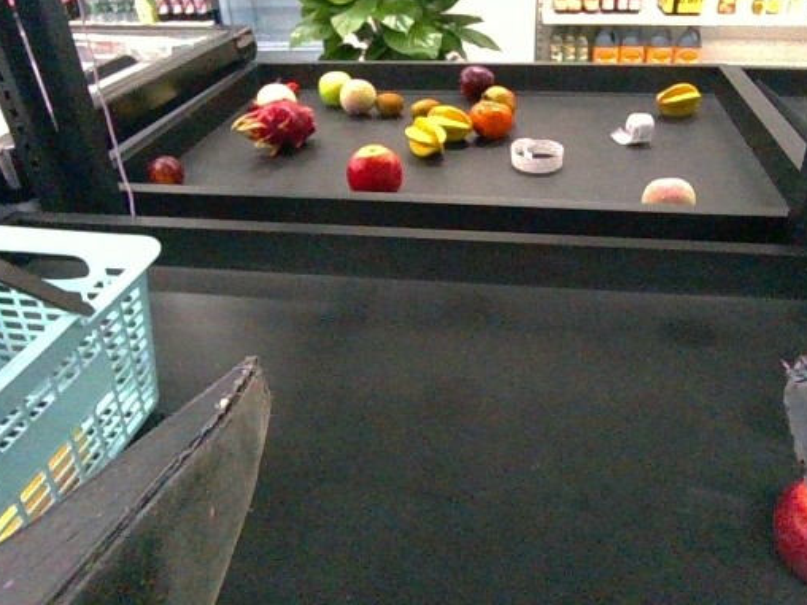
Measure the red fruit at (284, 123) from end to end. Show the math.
True size ≈ 14.2 cm
Edge pixels: (246, 136), (313, 115)
Size in the image = sqrt((313 - 246)^2 + (136 - 115)^2) = 70 px
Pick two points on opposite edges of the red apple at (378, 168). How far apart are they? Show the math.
True size ≈ 8.7 cm
Edge pixels: (348, 168), (401, 168)
Size in the image = 401 - 348 = 53 px
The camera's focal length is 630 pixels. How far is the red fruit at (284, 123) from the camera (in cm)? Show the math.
Distance = focal length * true size / size in the image = 630 * 14.2 / 70 = 127.8 cm
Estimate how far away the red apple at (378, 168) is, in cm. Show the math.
Distance = focal length * true size / size in the image = 630 * 8.7 / 53 = 103.4 cm
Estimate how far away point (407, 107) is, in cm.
146.7
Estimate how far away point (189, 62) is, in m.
1.369
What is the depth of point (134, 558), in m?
0.066
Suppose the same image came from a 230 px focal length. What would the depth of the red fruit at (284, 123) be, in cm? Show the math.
Distance = focal length * true size / size in the image = 230 * 14.2 / 70 = 46.7 cm
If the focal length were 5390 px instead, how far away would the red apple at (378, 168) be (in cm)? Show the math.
Distance = focal length * true size / size in the image = 5390 * 8.7 / 53 = 884.8 cm
